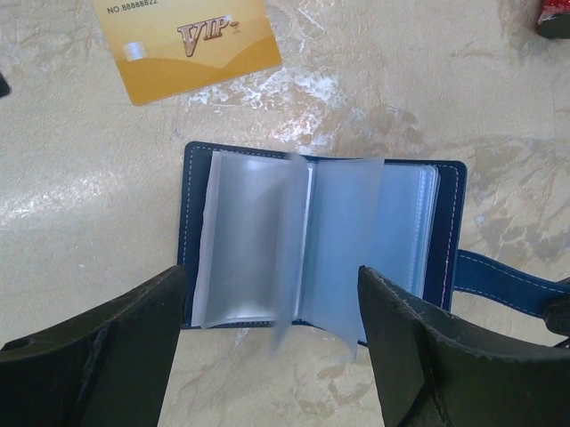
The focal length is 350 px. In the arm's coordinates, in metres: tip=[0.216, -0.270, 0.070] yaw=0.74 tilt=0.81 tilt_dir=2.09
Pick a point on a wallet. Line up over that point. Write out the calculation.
Wallet: pixel (280, 227)
Where the gripper would land: (255, 255)
Offset right in the image ≈ 0.013 m
Offset up in the image ≈ 0.015 m
Image right, in the arm's axes = (cos(yaw), sin(yaw)) = (cos(0.74), sin(0.74)) = (0.738, 0.674)
Image up, in the arm's axes = (-sin(yaw), cos(yaw)) = (-0.674, 0.738)
Move = offset right × image right + offset up × image up = 0.013 × (0.738, 0.674) + 0.015 × (-0.674, 0.738) = (-0.001, 0.020) m
New position = tip + move = (0.216, -0.270) + (-0.001, 0.020) = (0.215, -0.250) m
Length of the move = √((-0.001)² + 0.020²) = 0.02002 m
Lined up before the move (within 0.02 m)? 0.02002 ≥ 0.02, so no
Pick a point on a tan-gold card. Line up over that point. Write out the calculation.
Tan-gold card: pixel (173, 46)
Where the gripper would land: (255, 255)
Offset right in the image ≈ -0.043 m
Offset up in the image ≈ 0.111 m
Image right, in the arm's axes = (cos(yaw), sin(yaw)) = (cos(0.74), sin(0.74)) = (0.738, 0.674)
Image up, in the arm's axes = (-sin(yaw), cos(yaw)) = (-0.674, 0.738)
Move = offset right × image right + offset up × image up = -0.043 × (0.738, 0.674) + 0.111 × (-0.674, 0.738) = (-0.107, 0.053) m
New position = tip + move = (0.216, -0.270) + (-0.107, 0.053) = (0.109, -0.217) m
Length of the move = √((-0.107)² + 0.053²) = 0.119 m
Lined up before the move (within 0.02 m)? 0.119 ≥ 0.02, so no
